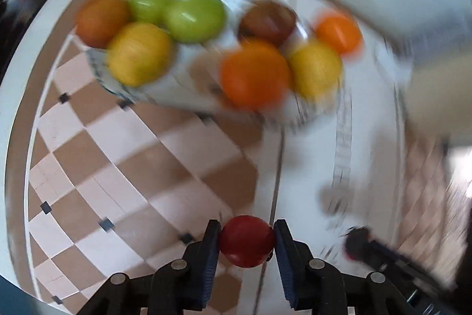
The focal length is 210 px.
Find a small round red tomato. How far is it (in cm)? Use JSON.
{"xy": [246, 240], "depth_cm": 11.0}
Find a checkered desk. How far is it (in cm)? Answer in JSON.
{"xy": [136, 161], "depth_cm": 17.9}
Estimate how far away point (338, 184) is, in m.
0.244
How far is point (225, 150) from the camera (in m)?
0.204
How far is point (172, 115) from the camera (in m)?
0.190
